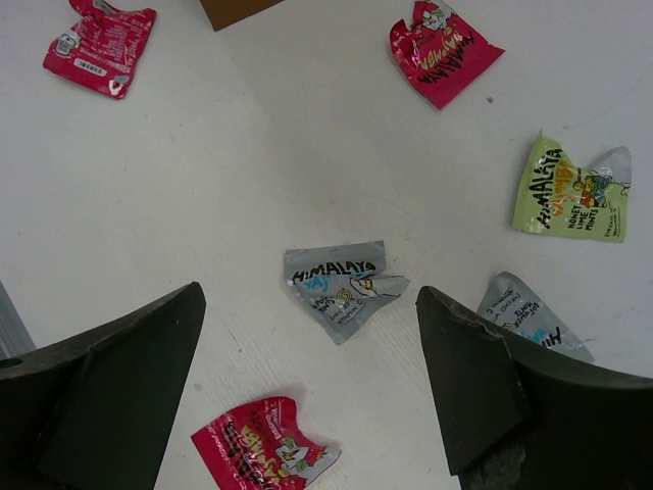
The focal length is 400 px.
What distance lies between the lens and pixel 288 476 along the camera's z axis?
32.4 cm

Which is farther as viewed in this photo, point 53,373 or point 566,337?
point 566,337

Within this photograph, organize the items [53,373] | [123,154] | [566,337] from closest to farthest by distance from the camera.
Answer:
[53,373] → [566,337] → [123,154]

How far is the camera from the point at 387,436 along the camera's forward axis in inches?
13.10

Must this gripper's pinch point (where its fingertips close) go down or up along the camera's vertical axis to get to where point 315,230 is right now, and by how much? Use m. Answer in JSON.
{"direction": "up", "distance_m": 0.036}

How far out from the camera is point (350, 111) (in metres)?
0.385

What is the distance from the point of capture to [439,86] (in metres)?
0.379

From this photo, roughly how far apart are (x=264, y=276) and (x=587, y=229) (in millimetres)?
289

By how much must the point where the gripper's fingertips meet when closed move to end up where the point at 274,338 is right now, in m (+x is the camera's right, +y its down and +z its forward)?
(-0.039, 0.060, 0.202)

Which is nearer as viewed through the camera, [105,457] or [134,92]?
[105,457]

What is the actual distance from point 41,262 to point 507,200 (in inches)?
17.30

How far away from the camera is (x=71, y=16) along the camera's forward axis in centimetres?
42.0

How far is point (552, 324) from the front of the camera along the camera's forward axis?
334mm

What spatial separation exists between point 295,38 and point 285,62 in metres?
0.029

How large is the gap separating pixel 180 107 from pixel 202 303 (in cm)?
30.9

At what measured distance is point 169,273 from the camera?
367 mm

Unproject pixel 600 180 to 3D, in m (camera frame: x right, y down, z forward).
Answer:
(0.237, -0.062, 0.343)

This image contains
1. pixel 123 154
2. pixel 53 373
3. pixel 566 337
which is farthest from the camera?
pixel 123 154

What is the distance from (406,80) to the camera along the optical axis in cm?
38.8

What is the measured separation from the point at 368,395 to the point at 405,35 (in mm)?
334

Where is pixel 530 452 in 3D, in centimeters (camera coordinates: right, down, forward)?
(3.6, 3.6, 7.0)

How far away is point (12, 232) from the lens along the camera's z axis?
1.251ft

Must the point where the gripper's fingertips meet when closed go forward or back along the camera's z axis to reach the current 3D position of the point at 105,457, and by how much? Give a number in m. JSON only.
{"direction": "back", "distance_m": 0.065}

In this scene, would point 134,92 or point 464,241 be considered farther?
point 134,92

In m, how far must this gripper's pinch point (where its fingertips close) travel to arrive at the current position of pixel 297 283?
0.192

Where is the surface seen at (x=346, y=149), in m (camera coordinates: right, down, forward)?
(0.018, -0.096, 0.379)
